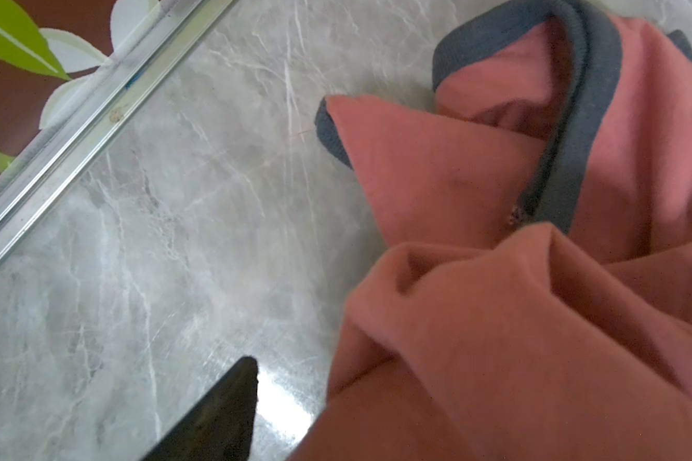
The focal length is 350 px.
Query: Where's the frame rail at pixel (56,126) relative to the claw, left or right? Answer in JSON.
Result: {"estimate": "left"}
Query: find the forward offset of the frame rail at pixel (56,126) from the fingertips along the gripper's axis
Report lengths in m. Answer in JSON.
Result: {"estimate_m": 0.152}
